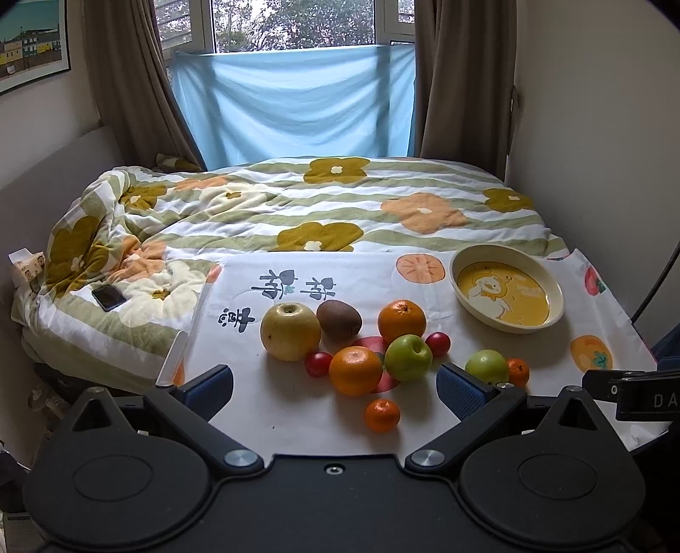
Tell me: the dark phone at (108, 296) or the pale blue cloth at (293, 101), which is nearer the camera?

dark phone

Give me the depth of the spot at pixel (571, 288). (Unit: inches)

18.1

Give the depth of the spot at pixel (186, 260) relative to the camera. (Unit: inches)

34.9

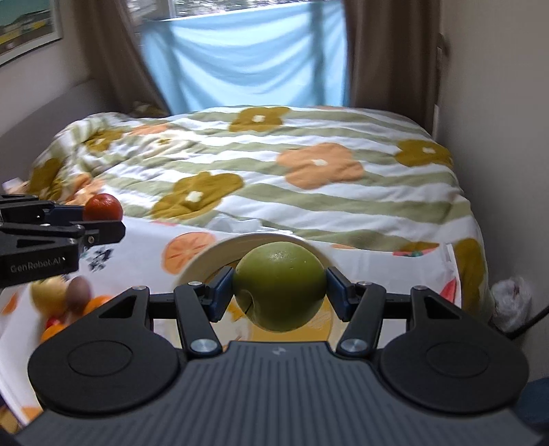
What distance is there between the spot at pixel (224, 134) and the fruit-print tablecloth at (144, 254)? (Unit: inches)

32.5

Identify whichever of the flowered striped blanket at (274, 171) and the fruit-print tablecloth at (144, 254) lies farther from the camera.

flowered striped blanket

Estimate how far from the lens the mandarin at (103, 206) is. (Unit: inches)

6.4

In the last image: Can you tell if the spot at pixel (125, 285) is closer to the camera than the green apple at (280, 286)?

no

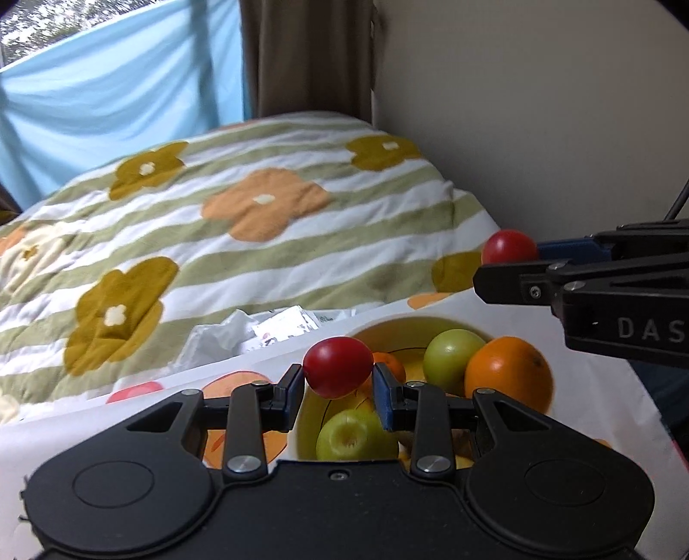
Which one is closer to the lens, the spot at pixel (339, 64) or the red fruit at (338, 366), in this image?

red fruit at (338, 366)

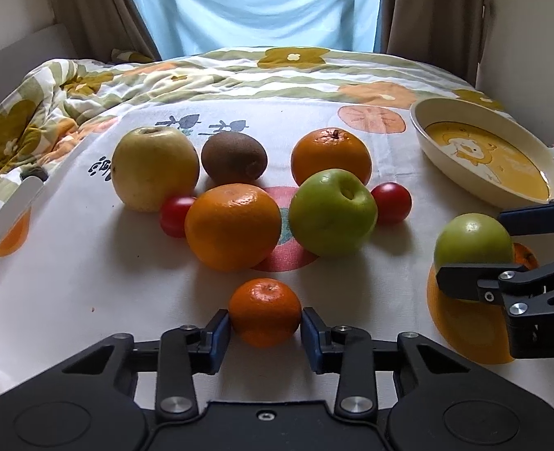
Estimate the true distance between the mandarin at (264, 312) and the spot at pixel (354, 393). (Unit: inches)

3.2

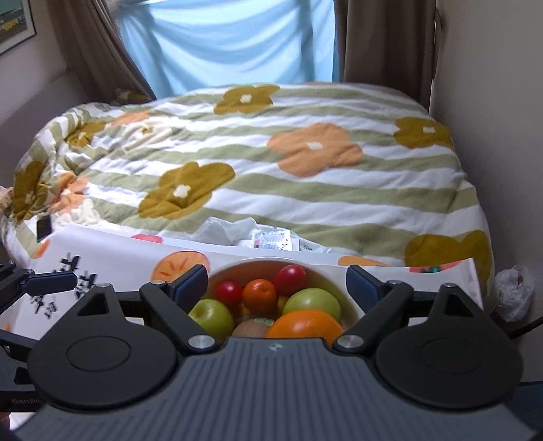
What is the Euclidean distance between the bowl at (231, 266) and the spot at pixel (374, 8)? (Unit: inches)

48.2

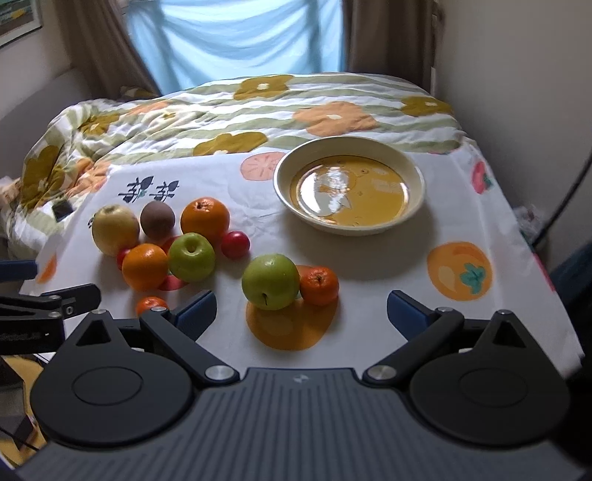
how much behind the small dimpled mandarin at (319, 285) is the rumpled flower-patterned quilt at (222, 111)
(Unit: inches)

31.3

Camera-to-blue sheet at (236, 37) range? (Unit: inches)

51.6

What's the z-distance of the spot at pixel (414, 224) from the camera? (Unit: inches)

12.9

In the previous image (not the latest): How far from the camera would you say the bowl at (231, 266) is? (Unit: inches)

10.2

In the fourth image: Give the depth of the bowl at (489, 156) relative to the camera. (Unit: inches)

10.9

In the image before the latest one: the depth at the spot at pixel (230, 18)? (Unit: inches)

42.9

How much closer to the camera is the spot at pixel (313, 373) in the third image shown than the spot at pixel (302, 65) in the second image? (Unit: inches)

46.1

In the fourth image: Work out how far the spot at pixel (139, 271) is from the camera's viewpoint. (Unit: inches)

7.6

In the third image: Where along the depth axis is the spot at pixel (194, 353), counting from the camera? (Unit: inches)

14.0

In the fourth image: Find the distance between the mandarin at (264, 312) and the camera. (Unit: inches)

5.5

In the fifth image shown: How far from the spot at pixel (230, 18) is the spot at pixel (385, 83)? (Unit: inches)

35.7

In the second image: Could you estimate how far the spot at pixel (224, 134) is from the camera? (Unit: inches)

42.2

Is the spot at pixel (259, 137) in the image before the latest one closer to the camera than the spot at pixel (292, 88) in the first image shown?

yes

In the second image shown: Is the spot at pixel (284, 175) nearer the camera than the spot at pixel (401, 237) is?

no

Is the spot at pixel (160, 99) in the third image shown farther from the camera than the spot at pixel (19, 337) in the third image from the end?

yes

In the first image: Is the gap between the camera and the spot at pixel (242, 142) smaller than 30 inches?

no

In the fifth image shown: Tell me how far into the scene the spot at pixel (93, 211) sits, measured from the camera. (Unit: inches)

27.3

